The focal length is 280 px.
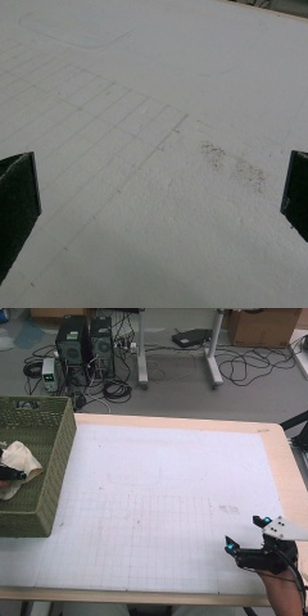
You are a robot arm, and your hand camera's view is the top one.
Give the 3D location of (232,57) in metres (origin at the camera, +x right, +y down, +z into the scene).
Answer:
(0.084, -0.104, 0.308)

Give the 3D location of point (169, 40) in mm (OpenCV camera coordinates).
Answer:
(18, -133, 328)

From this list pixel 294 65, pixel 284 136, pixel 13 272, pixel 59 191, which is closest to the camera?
pixel 13 272

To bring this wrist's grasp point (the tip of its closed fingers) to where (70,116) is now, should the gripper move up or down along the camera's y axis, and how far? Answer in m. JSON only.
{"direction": "up", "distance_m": 0.038}

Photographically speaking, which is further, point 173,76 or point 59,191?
point 173,76

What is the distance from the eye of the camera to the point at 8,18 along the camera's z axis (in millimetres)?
353

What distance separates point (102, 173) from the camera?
7.39 inches

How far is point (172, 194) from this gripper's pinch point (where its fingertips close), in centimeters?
7.2

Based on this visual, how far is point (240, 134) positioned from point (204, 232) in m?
0.094

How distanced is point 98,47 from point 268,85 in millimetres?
182

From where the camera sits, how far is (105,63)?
286mm

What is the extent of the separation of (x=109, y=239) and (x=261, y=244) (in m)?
0.085

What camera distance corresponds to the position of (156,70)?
0.280 metres

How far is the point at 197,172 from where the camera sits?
194mm

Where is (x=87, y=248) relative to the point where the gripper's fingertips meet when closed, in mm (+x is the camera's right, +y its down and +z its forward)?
(-36, 46, 39)

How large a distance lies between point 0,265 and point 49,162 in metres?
0.130

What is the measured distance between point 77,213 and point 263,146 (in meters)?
0.143

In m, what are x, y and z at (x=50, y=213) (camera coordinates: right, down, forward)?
(-0.063, 0.036, 0.164)

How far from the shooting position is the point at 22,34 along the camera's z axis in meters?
0.324

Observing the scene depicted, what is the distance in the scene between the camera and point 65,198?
173 millimetres

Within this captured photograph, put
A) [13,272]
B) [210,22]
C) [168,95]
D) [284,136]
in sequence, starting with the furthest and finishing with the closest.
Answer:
[210,22] > [168,95] > [284,136] > [13,272]

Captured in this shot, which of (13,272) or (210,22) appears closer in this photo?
(13,272)

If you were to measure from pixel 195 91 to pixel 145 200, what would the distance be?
0.420 feet

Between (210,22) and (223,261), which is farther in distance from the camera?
(210,22)

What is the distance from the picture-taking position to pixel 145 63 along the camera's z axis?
289 mm

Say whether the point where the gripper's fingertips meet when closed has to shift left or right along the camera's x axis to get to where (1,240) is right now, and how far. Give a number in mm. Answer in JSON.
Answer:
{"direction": "left", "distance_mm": 39}

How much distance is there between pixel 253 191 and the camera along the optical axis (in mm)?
187
